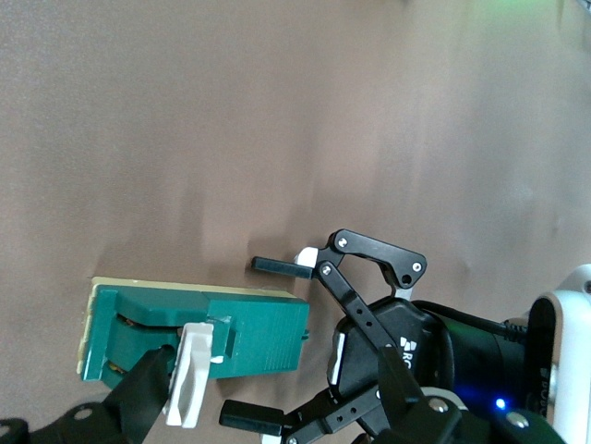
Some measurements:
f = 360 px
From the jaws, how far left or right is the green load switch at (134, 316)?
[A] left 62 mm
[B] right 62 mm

A

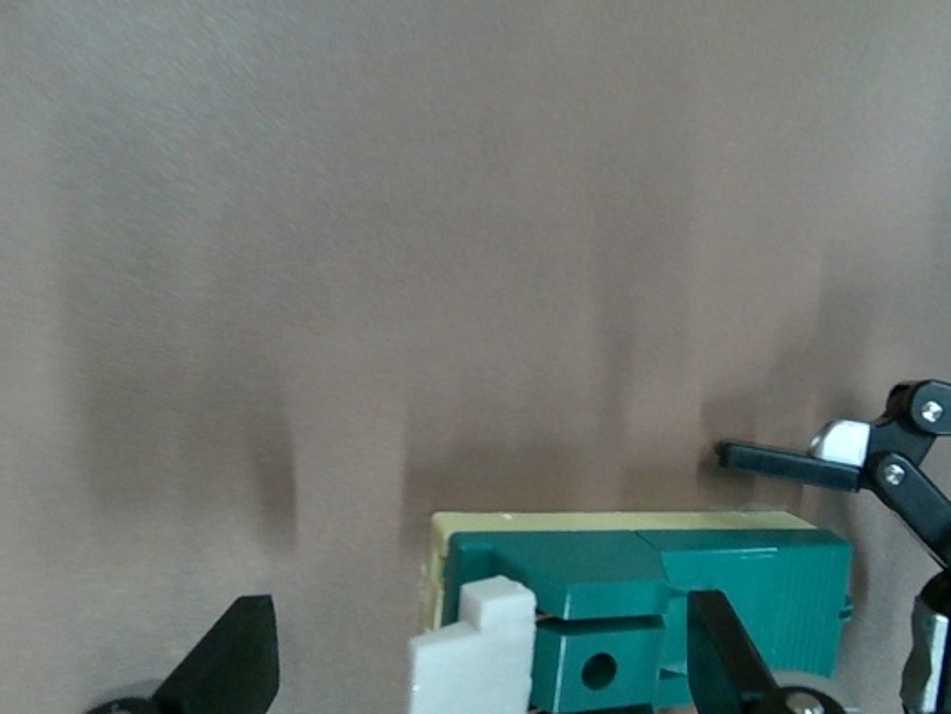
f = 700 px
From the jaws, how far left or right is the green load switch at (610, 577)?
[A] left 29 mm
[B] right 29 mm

B

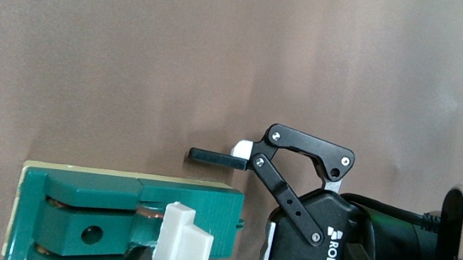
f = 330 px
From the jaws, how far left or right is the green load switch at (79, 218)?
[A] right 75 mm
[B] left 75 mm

B

